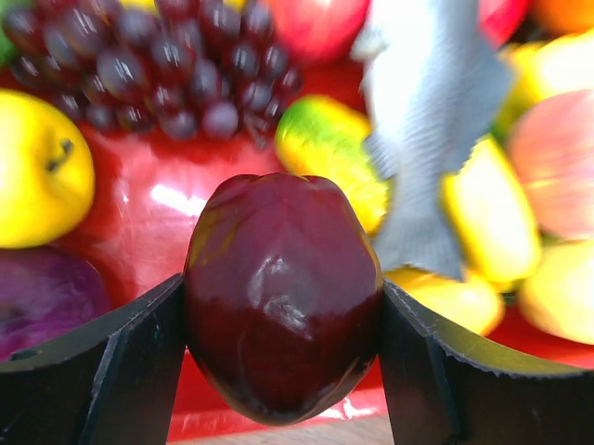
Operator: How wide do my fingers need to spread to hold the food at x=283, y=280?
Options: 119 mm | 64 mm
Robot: 64 mm
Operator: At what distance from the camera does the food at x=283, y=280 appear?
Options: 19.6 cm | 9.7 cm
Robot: 9.7 cm
